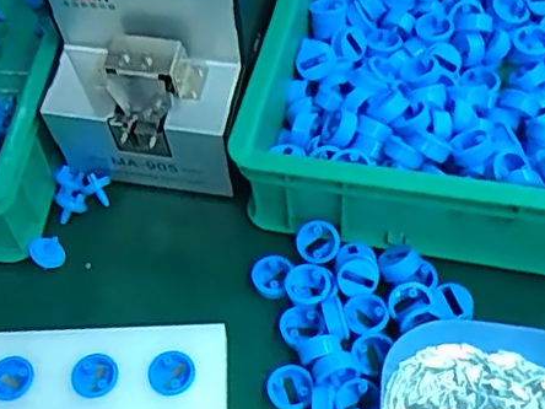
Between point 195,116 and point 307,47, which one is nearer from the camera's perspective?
point 195,116

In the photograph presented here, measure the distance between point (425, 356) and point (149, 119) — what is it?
8.74 inches

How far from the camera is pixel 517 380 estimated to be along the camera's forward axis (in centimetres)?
43.7

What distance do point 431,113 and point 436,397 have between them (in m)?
0.178

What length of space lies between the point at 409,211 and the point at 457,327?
73 millimetres

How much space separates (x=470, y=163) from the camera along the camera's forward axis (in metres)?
0.467

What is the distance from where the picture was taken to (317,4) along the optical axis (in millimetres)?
567

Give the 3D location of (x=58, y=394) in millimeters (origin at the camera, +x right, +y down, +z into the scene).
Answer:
(-124, 111, 428)

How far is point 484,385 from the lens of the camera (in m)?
0.437

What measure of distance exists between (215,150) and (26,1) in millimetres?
321

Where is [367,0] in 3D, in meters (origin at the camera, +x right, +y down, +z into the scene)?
(0.070, -0.152, 0.572)

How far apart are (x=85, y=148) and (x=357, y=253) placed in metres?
0.196

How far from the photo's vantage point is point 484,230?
18.43 inches

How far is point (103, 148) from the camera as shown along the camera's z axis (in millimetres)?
504

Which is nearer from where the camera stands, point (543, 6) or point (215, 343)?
point (215, 343)

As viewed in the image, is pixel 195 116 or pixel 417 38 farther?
pixel 417 38

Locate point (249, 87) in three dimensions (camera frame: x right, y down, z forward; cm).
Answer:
(-1.4, -7.2, 46.7)

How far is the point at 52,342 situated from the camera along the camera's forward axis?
452 mm

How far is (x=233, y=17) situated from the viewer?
459mm

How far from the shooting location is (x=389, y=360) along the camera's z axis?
17.15 inches

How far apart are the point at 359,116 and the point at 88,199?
196 mm
